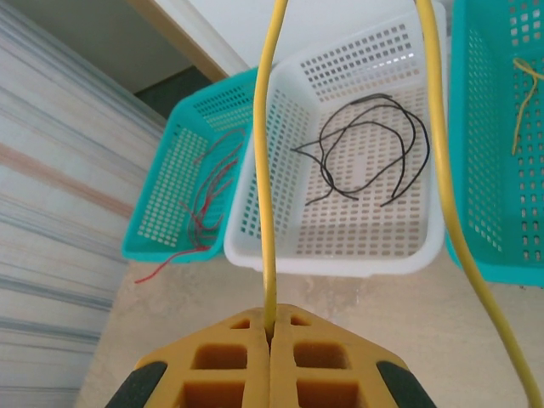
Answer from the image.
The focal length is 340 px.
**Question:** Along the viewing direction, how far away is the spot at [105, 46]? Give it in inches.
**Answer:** 108.3 in.

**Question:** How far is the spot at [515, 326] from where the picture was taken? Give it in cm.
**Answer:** 31.1 cm.

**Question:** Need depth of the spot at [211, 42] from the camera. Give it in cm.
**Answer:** 71.0 cm.

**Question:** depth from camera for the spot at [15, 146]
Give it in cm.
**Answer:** 66.7 cm.

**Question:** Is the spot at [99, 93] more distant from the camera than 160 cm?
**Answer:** No.

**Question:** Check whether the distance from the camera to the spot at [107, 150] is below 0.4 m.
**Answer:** No.

